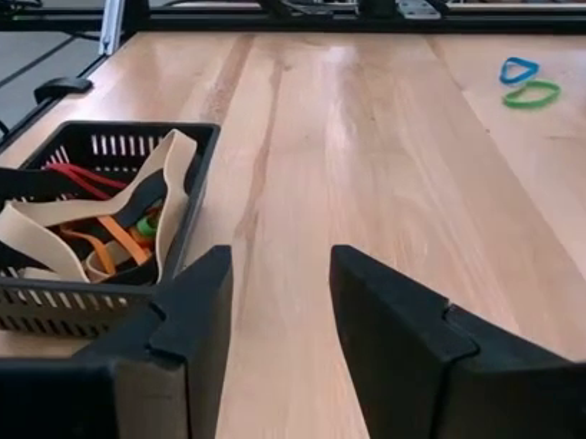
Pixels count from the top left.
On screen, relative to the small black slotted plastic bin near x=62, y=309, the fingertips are higher.
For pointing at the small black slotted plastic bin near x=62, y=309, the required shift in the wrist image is down.
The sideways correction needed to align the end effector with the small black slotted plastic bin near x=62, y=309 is 9.0cm left.
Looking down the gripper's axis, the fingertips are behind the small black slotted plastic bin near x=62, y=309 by 8.3cm.
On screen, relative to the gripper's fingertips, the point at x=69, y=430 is lower.
